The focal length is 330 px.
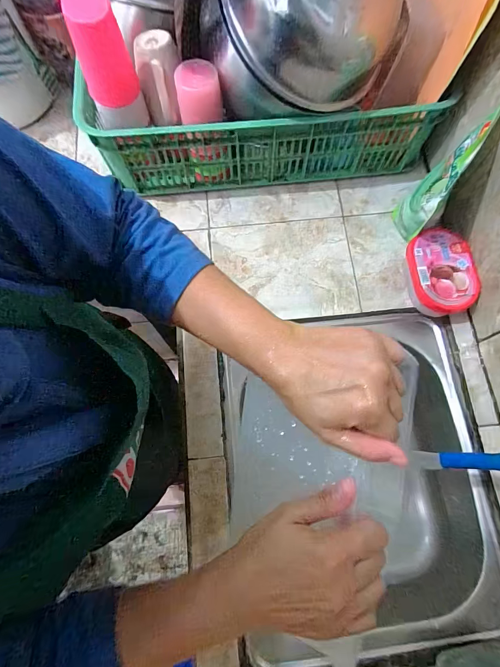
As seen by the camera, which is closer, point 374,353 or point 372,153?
point 374,353

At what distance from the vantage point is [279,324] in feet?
0.911

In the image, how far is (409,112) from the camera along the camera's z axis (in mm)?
520

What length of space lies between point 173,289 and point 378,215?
0.479m

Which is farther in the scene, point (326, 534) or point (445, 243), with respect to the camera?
point (445, 243)

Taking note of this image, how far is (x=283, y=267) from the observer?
592mm

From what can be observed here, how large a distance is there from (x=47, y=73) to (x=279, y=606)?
87.5cm

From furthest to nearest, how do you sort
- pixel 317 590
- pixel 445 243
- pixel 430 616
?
pixel 445 243
pixel 430 616
pixel 317 590

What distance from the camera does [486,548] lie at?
468 mm

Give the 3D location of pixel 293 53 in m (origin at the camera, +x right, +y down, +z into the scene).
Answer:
(0.060, -0.377, 0.465)

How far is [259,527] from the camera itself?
252mm

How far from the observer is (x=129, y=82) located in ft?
1.688

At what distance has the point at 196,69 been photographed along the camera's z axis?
507 mm

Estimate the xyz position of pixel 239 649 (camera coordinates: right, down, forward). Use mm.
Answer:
(-14, 427, 423)

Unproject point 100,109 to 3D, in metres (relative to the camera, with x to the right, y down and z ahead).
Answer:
(-0.245, -0.366, 0.571)

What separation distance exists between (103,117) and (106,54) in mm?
130

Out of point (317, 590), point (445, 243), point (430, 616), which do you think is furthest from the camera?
point (445, 243)

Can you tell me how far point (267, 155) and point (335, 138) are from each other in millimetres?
115

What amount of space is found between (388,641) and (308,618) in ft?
1.116

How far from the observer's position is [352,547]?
0.731 feet

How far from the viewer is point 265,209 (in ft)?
2.064

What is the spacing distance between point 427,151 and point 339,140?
0.181 m

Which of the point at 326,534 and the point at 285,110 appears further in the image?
the point at 285,110
